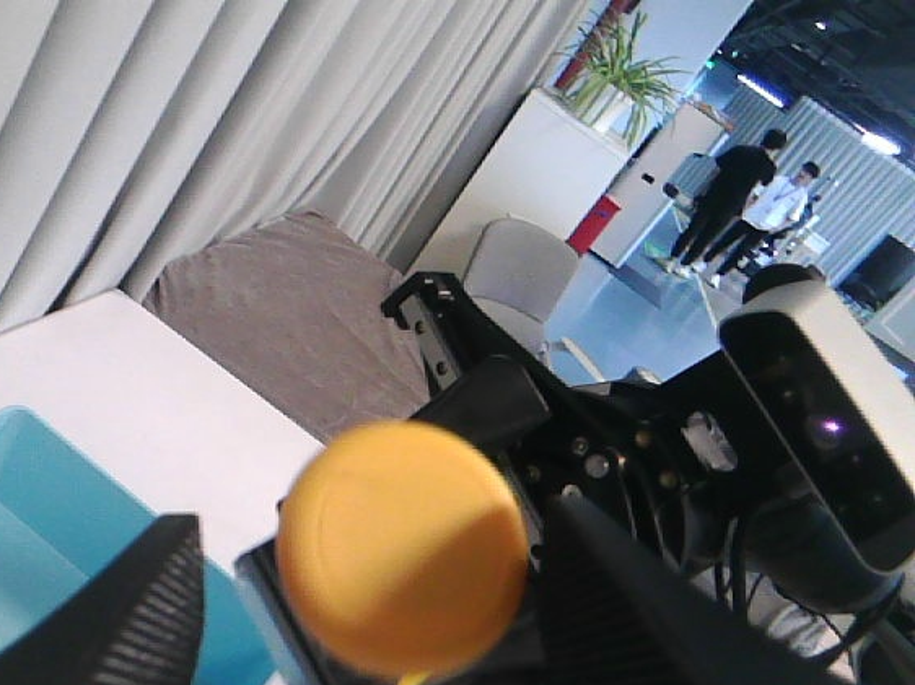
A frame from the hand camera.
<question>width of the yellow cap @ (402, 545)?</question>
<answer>To grasp the yellow cap @ (402, 545), the gripper must open about 3.7 cm.</answer>
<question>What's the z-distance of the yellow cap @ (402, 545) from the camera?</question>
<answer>The yellow cap @ (402, 545) has a depth from the camera of 10.9 cm.</answer>
